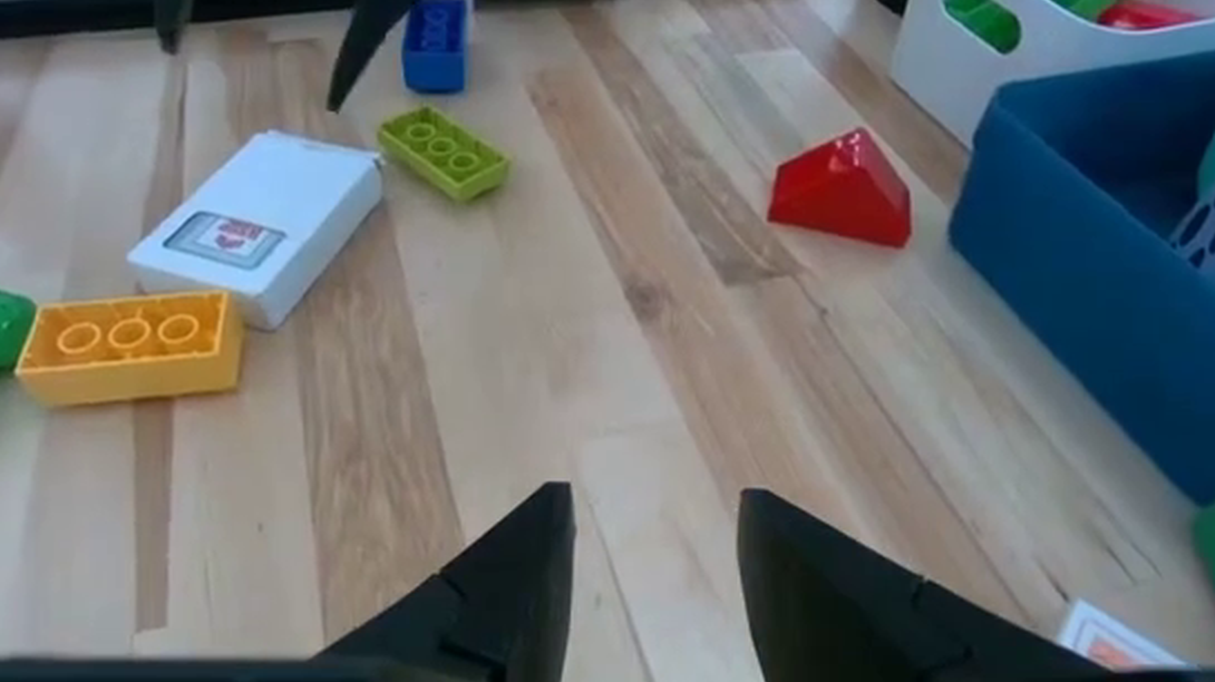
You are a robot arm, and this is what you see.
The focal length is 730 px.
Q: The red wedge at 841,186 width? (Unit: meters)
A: 0.059
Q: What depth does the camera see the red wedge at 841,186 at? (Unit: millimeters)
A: 322
